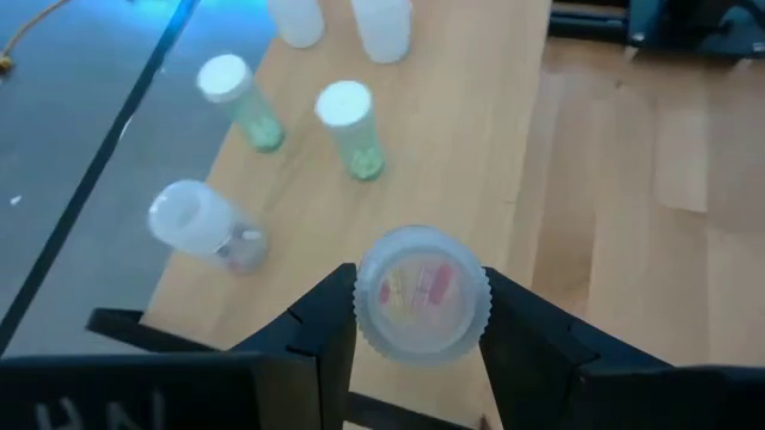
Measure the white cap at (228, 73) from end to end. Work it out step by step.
True span ≈ 2.7 cm
Endpoints: (202, 93), (244, 63)
Span in the image = √((244 − 202)² + (93 − 63)²) = 52 px
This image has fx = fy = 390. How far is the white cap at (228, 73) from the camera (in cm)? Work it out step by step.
Distance = focal length × true span / span in the image = 390 × 2.7 / 52 = 20.2 cm
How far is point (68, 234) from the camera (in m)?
1.426
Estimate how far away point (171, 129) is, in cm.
154.4
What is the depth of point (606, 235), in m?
0.351
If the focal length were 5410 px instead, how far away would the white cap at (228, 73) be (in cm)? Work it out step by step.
Distance = focal length × true span / span in the image = 5410 × 2.7 / 52 = 280.9 cm
